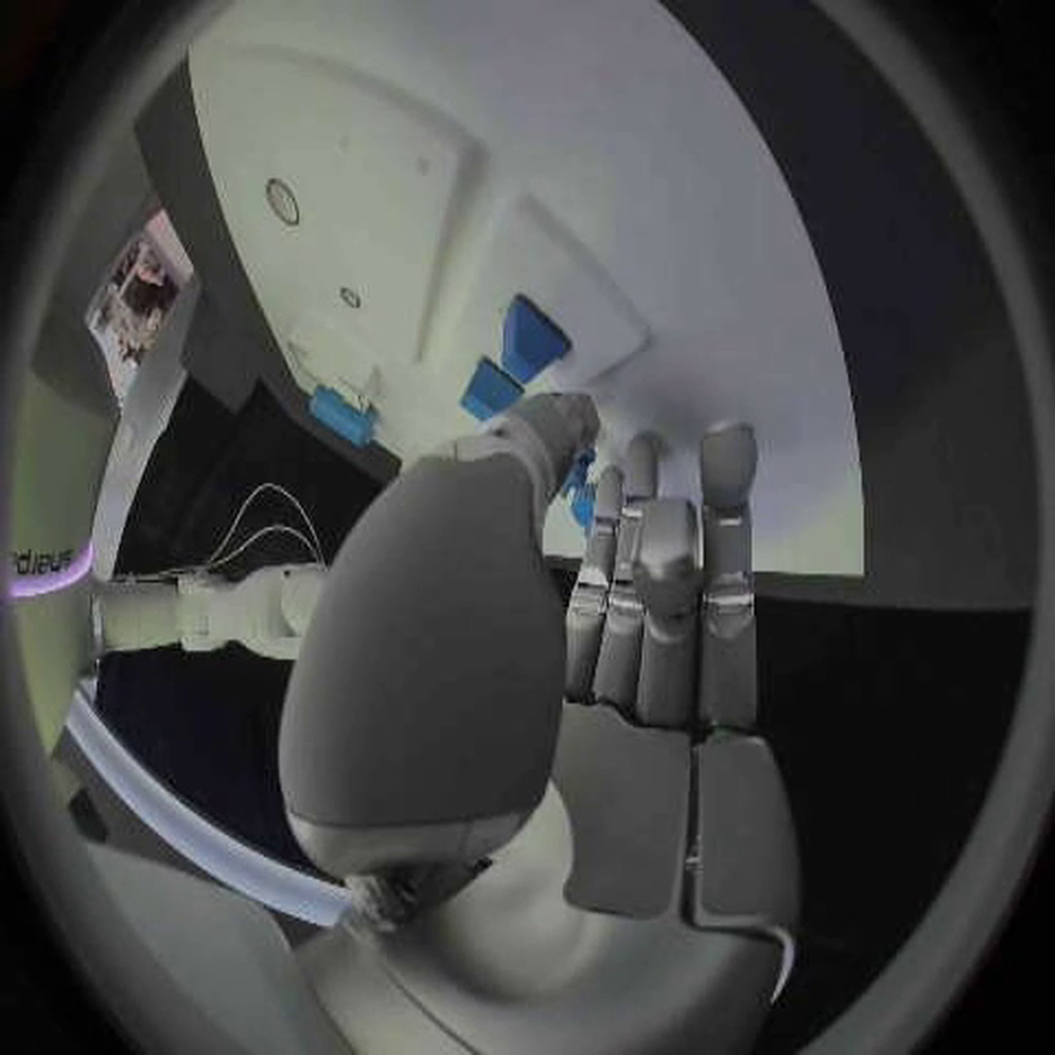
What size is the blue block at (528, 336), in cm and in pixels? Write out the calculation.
Actual span ≈ 2.0 cm
Opposite edges: (501, 364), (546, 319)
Span in the image = sqrt((546 - 501)^2 + (364 - 319)^2) = 64 px
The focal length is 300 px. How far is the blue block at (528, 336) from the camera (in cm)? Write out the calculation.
Distance = focal length * actual span / span in the image = 300 * 2.0 / 64 = 9.4 cm
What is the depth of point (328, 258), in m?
0.10
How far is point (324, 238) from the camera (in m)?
0.09
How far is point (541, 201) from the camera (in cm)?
6.4
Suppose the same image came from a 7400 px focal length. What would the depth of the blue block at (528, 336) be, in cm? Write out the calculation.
Distance = focal length * actual span / span in the image = 7400 * 2.0 / 64 = 231.2 cm
